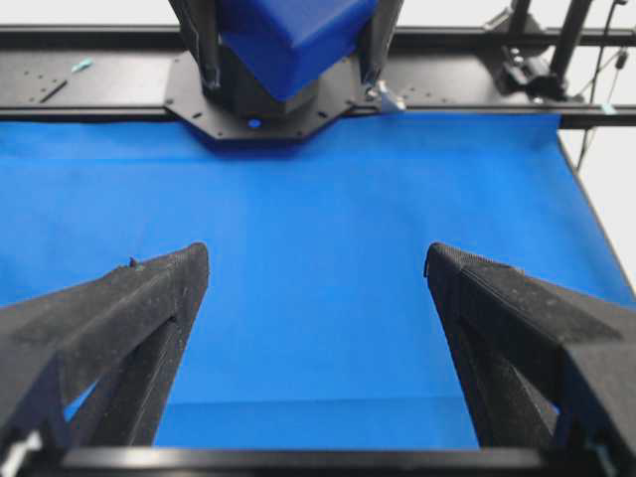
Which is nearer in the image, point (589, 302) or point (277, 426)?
point (589, 302)

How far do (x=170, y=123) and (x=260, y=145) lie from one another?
0.098 m

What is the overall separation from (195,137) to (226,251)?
0.149m

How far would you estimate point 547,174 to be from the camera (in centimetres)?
62.8

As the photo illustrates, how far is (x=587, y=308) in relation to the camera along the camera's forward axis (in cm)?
10.7

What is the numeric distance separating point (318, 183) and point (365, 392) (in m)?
0.223

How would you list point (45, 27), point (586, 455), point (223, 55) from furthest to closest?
point (45, 27)
point (223, 55)
point (586, 455)

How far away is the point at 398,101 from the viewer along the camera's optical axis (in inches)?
25.98

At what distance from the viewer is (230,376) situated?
1.518 feet

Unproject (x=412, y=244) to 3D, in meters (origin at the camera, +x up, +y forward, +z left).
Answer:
(-0.009, 0.557, -0.094)

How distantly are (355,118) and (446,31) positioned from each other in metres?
0.224

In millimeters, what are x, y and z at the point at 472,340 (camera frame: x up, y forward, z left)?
(-23, 138, -36)

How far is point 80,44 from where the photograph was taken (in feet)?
2.501

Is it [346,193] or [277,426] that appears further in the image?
[346,193]

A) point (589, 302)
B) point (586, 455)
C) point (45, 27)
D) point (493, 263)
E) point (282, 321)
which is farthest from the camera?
point (45, 27)

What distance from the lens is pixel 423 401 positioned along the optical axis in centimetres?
45.4

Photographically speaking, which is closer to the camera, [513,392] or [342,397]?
[513,392]

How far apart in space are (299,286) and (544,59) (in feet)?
1.471

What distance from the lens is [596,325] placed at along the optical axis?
0.098 metres

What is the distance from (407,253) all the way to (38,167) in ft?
1.184

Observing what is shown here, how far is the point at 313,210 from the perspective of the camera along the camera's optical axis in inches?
22.92

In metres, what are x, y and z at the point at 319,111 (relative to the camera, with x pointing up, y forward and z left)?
(0.124, 0.642, -0.013)

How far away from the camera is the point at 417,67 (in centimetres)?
75.3
